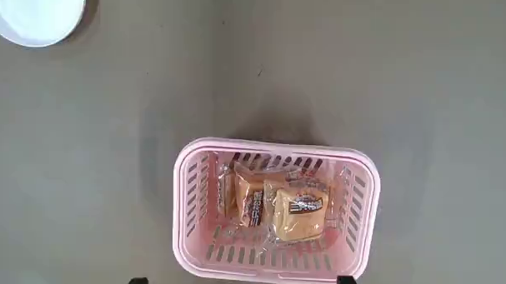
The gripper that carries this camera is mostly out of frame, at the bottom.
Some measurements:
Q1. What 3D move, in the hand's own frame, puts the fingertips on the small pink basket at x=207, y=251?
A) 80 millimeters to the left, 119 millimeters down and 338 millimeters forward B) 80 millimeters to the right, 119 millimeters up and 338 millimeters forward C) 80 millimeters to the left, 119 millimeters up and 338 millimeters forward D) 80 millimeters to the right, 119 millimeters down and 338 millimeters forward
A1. A)

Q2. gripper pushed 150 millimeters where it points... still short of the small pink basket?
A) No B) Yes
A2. B)

